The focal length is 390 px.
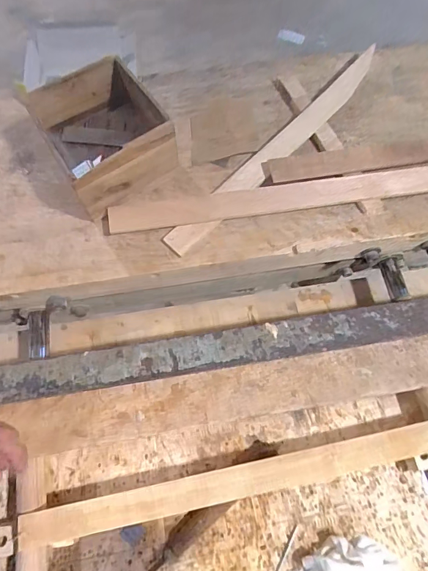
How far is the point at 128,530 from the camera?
0.476m

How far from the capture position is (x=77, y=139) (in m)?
0.505

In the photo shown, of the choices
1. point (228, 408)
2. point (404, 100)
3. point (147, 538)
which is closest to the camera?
point (228, 408)

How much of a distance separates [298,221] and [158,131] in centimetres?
19.6

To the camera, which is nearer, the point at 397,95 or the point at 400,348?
the point at 400,348

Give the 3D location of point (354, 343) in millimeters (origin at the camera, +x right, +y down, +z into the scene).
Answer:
(165, 69, 460)

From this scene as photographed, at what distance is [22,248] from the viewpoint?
47.8 centimetres

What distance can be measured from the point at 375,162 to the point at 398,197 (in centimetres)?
5.4

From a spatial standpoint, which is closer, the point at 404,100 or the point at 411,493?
the point at 411,493

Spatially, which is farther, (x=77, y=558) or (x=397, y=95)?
(x=397, y=95)

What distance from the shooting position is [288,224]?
1.584 feet

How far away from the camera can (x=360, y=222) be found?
490mm

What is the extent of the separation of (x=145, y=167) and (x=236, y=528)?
0.449 metres

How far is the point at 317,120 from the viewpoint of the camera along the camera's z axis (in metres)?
0.517

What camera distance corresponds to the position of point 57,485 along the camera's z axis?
19.27 inches

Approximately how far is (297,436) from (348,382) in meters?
0.124

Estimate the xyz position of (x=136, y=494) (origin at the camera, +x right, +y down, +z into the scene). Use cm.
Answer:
(-8.8, 23.8, 44.4)

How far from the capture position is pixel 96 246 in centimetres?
47.6

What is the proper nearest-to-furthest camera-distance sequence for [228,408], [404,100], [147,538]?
[228,408] < [147,538] < [404,100]

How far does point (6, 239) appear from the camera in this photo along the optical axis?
485 millimetres

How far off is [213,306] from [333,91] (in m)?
0.338

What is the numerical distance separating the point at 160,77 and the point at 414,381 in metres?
0.519

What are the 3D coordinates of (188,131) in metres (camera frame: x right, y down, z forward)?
(-0.034, -0.210, 0.530)
